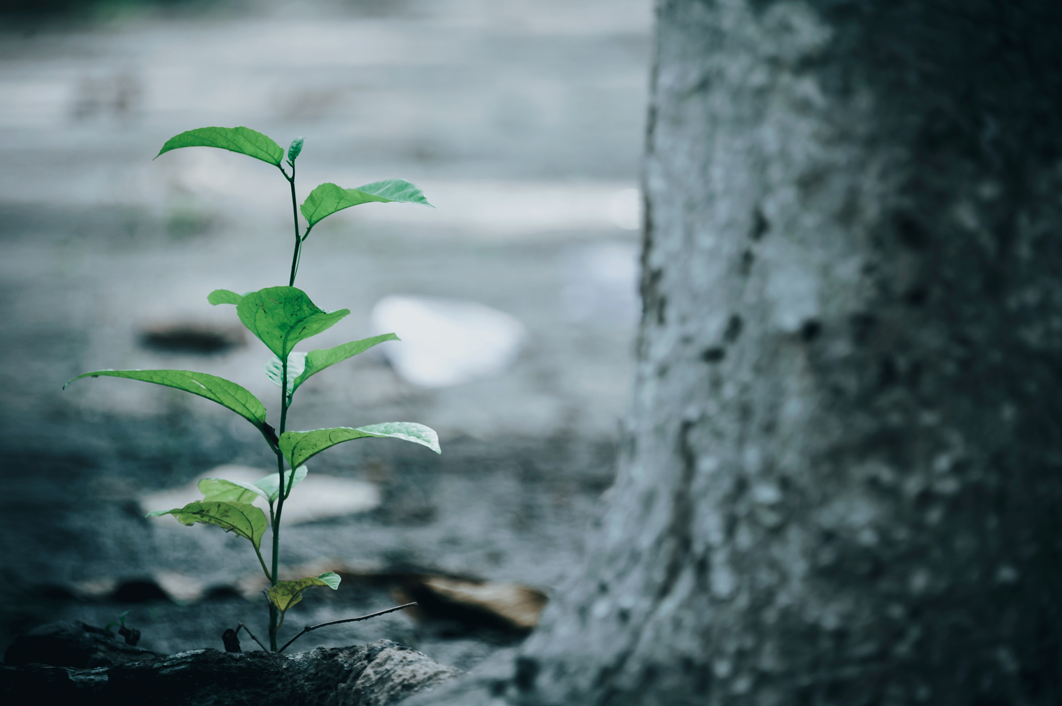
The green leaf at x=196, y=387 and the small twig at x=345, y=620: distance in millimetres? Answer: roughly 138 mm
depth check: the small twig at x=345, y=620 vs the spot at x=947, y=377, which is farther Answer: the small twig at x=345, y=620
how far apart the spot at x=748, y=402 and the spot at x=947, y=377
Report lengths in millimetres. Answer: roughly 68 mm
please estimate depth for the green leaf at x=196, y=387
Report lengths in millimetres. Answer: roughly 467 mm
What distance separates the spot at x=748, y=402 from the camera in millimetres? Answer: roughly 389 mm
